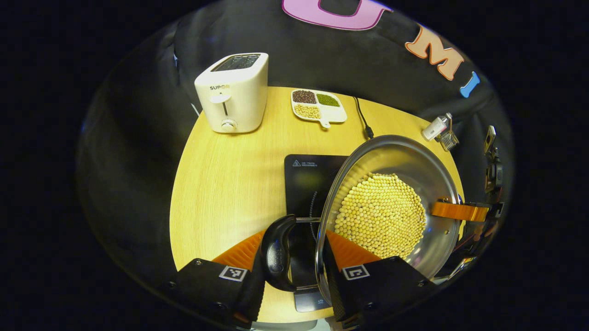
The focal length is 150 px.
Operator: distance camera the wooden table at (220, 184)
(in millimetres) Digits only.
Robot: 260
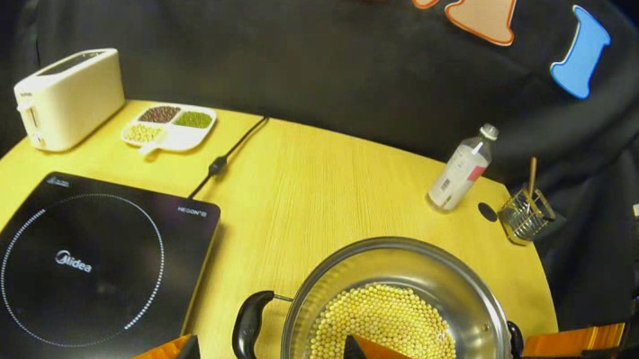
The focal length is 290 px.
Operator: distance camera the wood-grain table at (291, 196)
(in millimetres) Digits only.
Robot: 418
